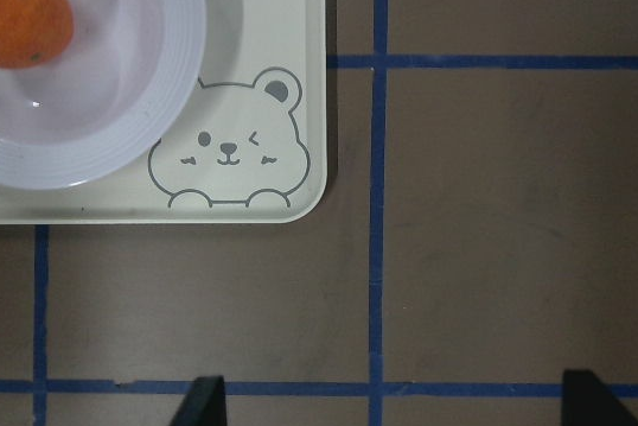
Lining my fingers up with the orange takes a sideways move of 0.218 meters to the left.
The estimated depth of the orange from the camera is 0.344 meters.
